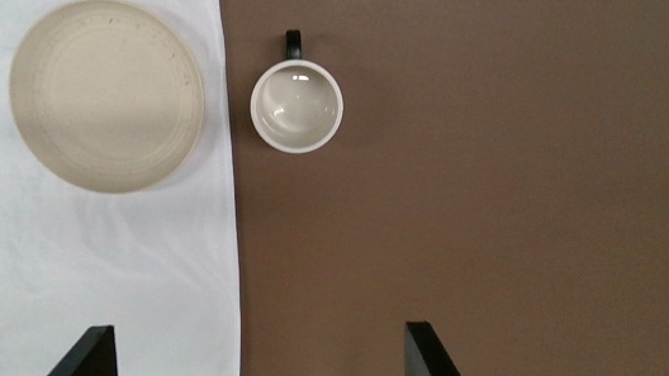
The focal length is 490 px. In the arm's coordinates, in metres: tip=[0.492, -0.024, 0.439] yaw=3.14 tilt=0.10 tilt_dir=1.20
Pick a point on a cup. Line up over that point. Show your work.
Cup: pixel (297, 100)
Going straight down, the gripper lands at: (293, 128)
Error right in the picture ≈ 0.004 m
Error up in the picture ≈ 0.033 m
Picture right, in the arm's axes = (cos(yaw), sin(yaw)) = (cos(3.14), sin(3.14)) = (-1.000, 0.002)
Picture up, in the arm's axes = (-sin(yaw), cos(yaw)) = (-0.002, -1.000)
Move = error right × picture right + error up × picture up = 0.004 × (-1.000, 0.002) + 0.033 × (-0.002, -1.000) = (-0.004, -0.033) m
New position = tip + move = (0.492, -0.024) + (-0.004, -0.033) = (0.488, -0.057) m
Length of the move = √((-0.004)² + (-0.033)²) = 0.033 m
Already lined up (within 0.02 m)? 0.033 ≥ 0.02, so no
